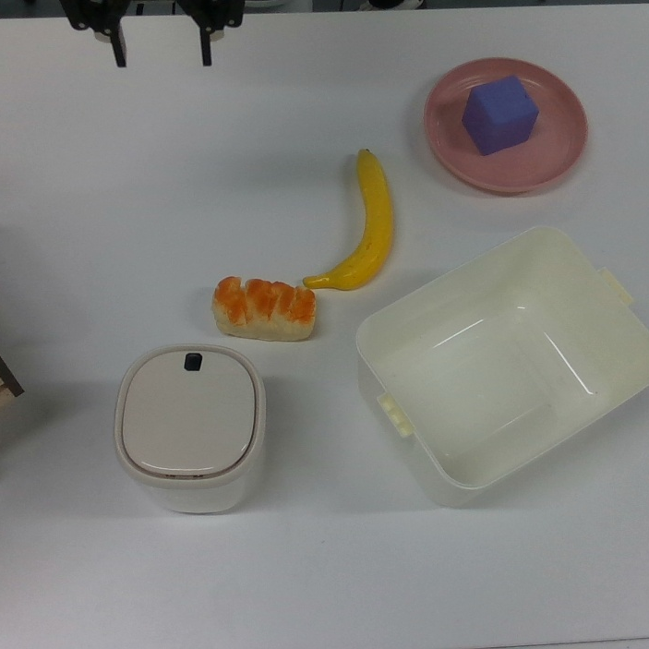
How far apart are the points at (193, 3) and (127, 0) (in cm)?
4.7
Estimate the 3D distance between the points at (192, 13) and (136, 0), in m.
0.041
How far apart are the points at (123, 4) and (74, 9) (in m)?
0.038
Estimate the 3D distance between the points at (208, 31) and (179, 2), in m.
0.040
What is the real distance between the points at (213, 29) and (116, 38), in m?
0.076
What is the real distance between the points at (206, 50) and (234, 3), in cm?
5.5
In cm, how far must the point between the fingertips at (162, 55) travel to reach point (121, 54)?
3.4
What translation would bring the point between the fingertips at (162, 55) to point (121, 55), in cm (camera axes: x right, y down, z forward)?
-3.0, 0.5, -1.6
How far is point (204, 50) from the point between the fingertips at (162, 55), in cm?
4.1
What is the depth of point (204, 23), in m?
0.628
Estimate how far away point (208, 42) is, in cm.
64.8
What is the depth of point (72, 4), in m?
0.600
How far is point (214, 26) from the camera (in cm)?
63.2
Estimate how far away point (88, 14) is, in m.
0.618
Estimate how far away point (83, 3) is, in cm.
62.1
